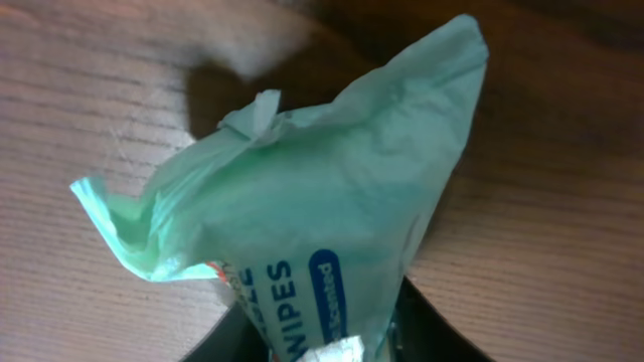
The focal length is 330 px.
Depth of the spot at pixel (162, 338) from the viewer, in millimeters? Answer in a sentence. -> The depth of the spot at pixel (162, 338) is 135 mm.
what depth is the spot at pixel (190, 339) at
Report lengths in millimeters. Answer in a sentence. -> Looking through the camera, the spot at pixel (190, 339) is about 134 mm away.
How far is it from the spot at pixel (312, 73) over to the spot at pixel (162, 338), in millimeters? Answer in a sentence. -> Going straight from the spot at pixel (312, 73) to the spot at pixel (162, 338) covers 126 mm.
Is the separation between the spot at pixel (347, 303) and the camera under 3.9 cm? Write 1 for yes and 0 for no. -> 0
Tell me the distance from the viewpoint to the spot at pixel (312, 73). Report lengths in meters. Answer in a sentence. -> The estimated depth of the spot at pixel (312, 73) from the camera is 0.074 m.
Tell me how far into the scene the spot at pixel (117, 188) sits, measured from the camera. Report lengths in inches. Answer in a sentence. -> Measured from the camera, the spot at pixel (117, 188) is 3.7 in away.
